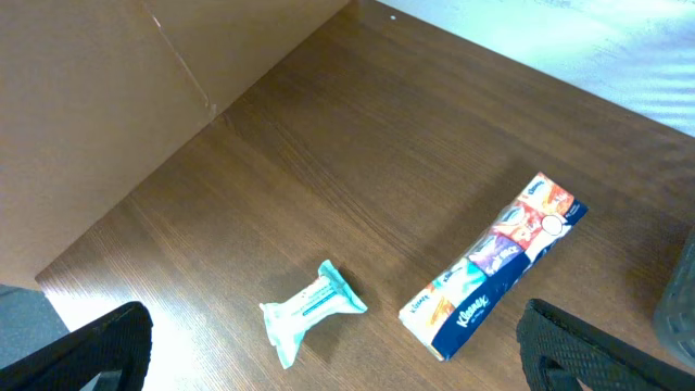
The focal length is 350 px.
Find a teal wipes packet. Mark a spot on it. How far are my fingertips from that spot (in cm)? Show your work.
Where the fingertips would meet: pixel (344, 321), depth ~ 9.5 cm
Teal wipes packet: pixel (327, 298), depth ~ 43.7 cm
Ahead = object depth - fingertip depth = 43.7 - 9.5 = 34.2 cm
Right of the fingertips ~ -2.5 cm
Down from the fingertips ~ 9.2 cm
Distance = sqrt(ahead**2 + right**2 + down**2) = sqrt(34.2**2 + (-2.5)**2 + 9.2**2) = 35.5 cm
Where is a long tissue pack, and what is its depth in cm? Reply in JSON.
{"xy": [447, 310], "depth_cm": 40.3}
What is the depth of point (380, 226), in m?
0.521
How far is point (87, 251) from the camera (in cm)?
56.1
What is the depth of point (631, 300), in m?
0.437
